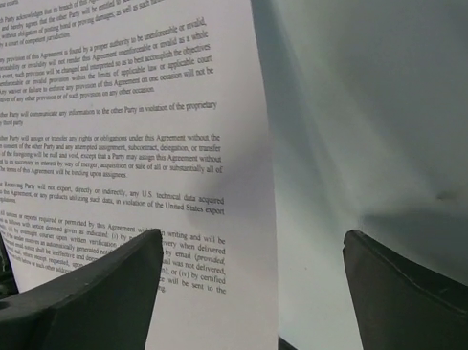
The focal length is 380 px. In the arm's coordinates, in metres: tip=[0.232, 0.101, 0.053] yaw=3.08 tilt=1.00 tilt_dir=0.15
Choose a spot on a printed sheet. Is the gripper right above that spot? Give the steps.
Printed sheet: pixel (118, 103)
Going straight down, the gripper lands at: (328, 187)
Error right in the picture ~ -0.082 m
Error up in the picture ~ 0.012 m
Picture right, in the arm's axes = (cos(yaw), sin(yaw)) = (cos(3.08), sin(3.08)) = (-0.998, 0.062)
Picture up, in the arm's axes = (-sin(yaw), cos(yaw)) = (-0.062, -0.998)
Move = error right * picture right + error up * picture up = -0.082 * (-0.998, 0.062) + 0.012 * (-0.062, -0.998) = (0.081, -0.017) m
Goal = tip + move = (0.232, 0.101) + (0.081, -0.017) = (0.313, 0.084) m
Length of the move = sqrt(0.081**2 + (-0.017)**2) = 0.083 m
Lined up (within 0.02 m)? 0.083 >= 0.02, so no
